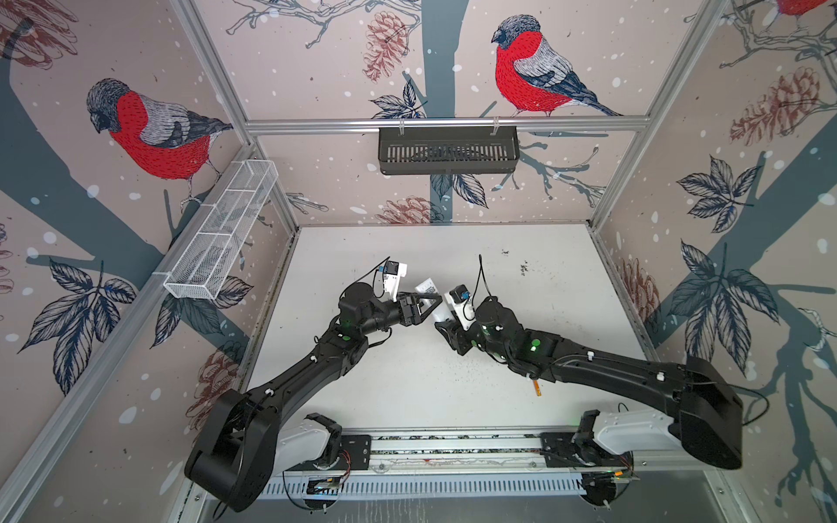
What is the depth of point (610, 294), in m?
1.04
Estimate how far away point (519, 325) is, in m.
0.60
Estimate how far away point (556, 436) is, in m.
0.76
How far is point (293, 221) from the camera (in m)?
1.27
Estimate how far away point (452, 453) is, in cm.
76.0
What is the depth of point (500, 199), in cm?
122.2
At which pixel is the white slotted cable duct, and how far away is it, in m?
(575, 487), 0.704 m
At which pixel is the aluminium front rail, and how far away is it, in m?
(417, 453), 0.761 m
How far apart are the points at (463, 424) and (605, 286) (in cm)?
65.5
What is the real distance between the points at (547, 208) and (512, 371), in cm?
83.4
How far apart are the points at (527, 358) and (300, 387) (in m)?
0.39
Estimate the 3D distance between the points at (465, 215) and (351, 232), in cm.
45.9
